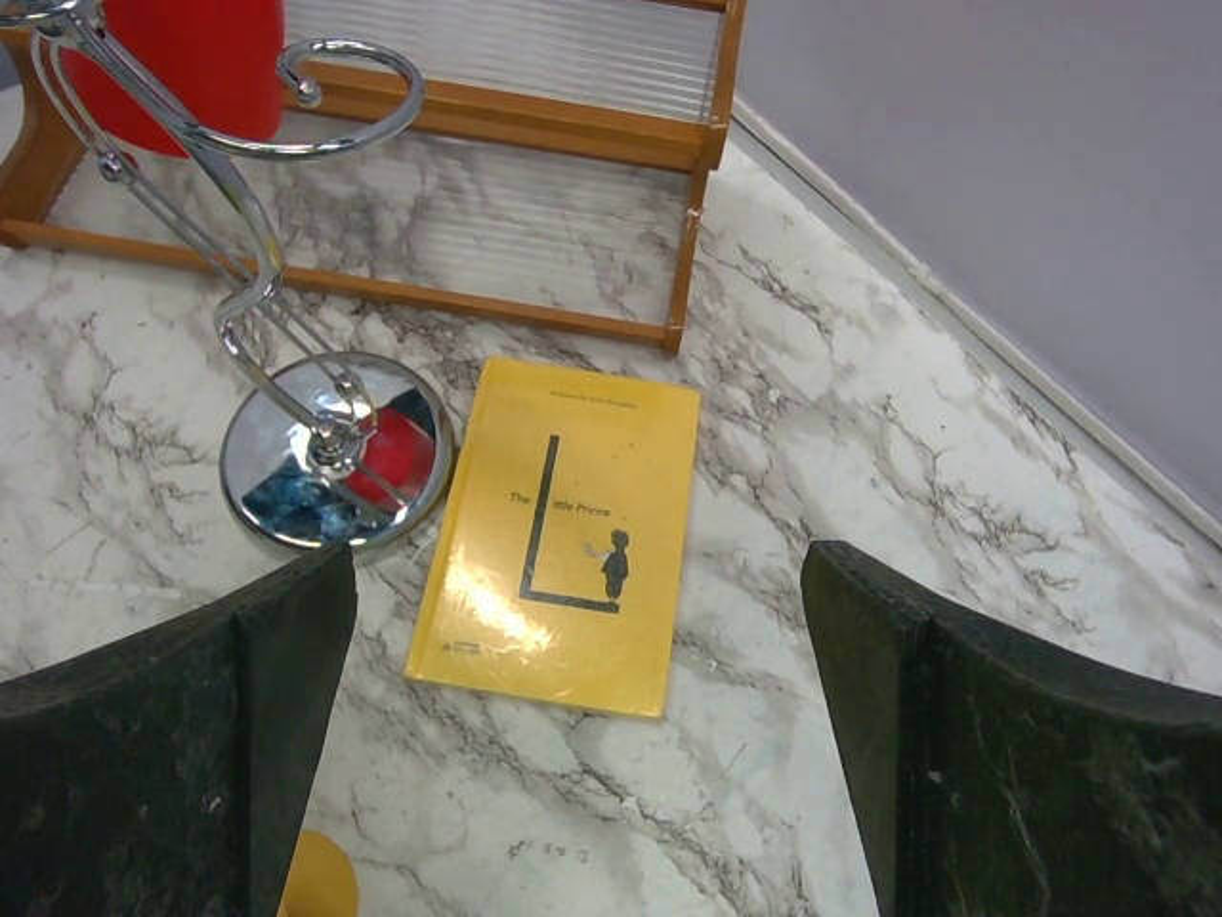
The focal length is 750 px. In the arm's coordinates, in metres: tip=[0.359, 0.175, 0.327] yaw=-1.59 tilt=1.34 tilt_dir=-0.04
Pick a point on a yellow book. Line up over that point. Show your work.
Yellow book: pixel (548, 602)
Spot straight below the gripper: (558, 734)
Gap right in the image ≈ -0.007 m
Gap up in the image ≈ 0.073 m
Image right, in the arm's axes = (cos(yaw), sin(yaw)) = (cos(-1.59), sin(-1.59)) = (-0.019, -1.000)
Image up, in the arm's axes = (-sin(yaw), cos(yaw)) = (1.000, -0.019)
Move = gap right * image right + gap up * image up = -0.007 * (-0.019, -1.000) + 0.073 * (1.000, -0.019) = (0.073, 0.006) m
Target = tip + move = (0.359, 0.175) + (0.073, 0.006) = (0.432, 0.181) m
Length of the move = sqrt(0.073^2 + 0.006^2) = 0.073 m
Lined up before the move (within 0.02 m)? 0.073 >= 0.02, so no
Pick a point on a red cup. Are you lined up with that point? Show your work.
Red cup: pixel (214, 48)
Spot straight below the gripper: (558, 734)
Gap right in the image ≈ -0.150 m
Gap up in the image ≈ 0.240 m
Image right, in the arm's axes = (cos(yaw), sin(yaw)) = (cos(-1.59), sin(-1.59)) = (-0.019, -1.000)
Image up, in the arm's axes = (-sin(yaw), cos(yaw)) = (1.000, -0.019)
Move = gap right * image right + gap up * image up = -0.150 * (-0.019, -1.000) + 0.240 * (1.000, -0.019) = (0.243, 0.145) m
Target = tip + move = (0.359, 0.175) + (0.243, 0.145) = (0.602, 0.320) m
Length of the move = sqrt(0.243^2 + 0.145^2) = 0.283 m
Lined up (within 0.02 m)? 0.283 >= 0.02, so no
